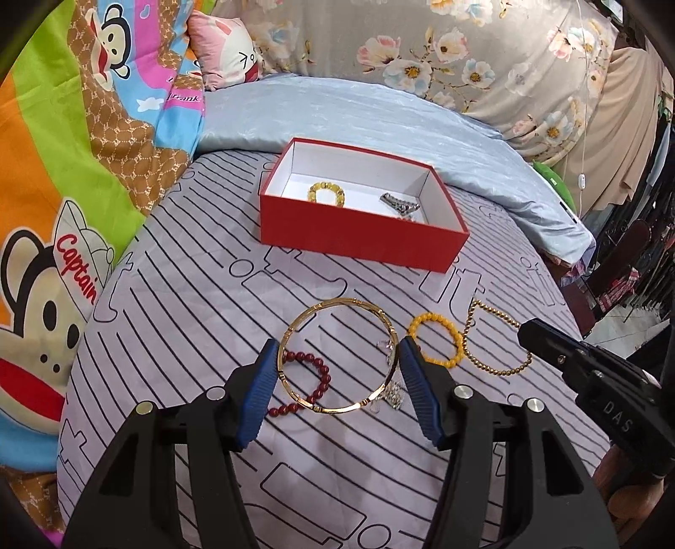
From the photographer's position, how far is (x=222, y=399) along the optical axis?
0.070m

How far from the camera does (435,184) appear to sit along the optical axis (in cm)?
36.2

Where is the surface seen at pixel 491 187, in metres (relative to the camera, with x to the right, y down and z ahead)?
(0.348, -0.196, 0.491)

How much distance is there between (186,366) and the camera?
0.178 m

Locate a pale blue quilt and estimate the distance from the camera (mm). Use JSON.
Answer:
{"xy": [380, 122], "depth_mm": 605}

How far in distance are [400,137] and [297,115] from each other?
24.8cm

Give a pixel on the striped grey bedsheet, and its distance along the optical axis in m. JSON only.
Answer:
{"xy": [177, 304], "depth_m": 0.211}

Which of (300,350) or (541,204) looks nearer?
(300,350)

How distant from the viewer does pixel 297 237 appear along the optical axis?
27.4cm

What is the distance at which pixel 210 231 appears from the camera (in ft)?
0.915

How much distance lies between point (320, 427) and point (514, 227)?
0.525 meters

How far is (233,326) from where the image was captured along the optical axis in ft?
0.696

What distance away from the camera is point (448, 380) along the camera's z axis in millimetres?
82

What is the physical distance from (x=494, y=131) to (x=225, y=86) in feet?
4.046

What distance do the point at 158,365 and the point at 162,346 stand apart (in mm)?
18

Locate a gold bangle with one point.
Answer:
[338,354]

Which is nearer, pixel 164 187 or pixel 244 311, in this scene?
pixel 244 311

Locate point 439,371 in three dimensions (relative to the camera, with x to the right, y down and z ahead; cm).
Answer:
(3.8, 3.6, 8.7)

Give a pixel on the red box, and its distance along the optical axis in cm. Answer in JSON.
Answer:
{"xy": [359, 236], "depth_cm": 26.9}

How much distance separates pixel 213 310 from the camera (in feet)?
0.711

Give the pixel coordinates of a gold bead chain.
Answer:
(494,338)

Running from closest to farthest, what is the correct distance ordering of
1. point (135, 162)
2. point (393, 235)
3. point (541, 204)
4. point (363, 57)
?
1. point (393, 235)
2. point (135, 162)
3. point (541, 204)
4. point (363, 57)
